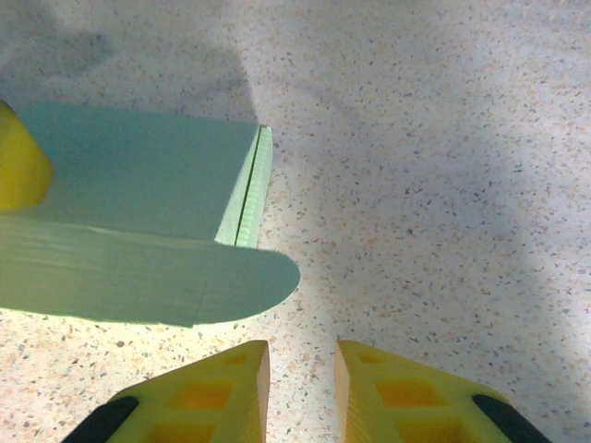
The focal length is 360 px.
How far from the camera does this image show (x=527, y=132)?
27.9 cm

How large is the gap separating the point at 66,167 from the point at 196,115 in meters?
0.124

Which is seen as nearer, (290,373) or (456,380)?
(456,380)

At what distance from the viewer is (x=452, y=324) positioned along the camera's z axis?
203 millimetres

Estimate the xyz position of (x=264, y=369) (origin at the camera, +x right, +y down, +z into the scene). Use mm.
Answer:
(-7, 33, 82)

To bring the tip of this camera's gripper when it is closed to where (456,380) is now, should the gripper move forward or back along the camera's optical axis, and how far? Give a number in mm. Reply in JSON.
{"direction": "back", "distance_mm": 25}

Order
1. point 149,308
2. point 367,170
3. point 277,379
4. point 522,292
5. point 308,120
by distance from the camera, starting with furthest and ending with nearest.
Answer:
point 308,120, point 367,170, point 522,292, point 277,379, point 149,308

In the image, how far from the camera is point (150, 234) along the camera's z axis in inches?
5.42

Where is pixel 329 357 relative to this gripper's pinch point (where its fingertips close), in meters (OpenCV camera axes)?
(0.016, 0.036, 0.099)

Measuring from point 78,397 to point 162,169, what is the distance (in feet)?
0.398

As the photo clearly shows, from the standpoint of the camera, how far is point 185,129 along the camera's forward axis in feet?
0.667

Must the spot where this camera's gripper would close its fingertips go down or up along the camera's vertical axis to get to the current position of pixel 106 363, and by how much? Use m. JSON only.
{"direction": "down", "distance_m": 0.037}

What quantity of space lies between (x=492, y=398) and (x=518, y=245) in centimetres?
20.0

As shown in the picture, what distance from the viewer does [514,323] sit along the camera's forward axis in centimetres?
20.5

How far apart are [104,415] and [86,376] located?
0.505 feet

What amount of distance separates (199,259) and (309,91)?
8.08 inches

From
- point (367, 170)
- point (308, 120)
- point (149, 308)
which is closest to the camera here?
point (149, 308)

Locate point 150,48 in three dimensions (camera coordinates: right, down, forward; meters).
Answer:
(-0.128, -0.154, 0.313)

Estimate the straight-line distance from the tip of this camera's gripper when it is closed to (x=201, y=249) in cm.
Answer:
6.2

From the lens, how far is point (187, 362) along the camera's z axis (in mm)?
189

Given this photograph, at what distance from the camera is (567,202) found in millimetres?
247

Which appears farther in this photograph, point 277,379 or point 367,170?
point 367,170

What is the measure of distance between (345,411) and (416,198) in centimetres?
19.1

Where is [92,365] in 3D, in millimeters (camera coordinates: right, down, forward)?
(-106, 73, 186)

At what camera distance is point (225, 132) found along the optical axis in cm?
20.6

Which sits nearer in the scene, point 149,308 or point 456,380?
point 456,380

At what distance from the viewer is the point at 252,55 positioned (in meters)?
0.312
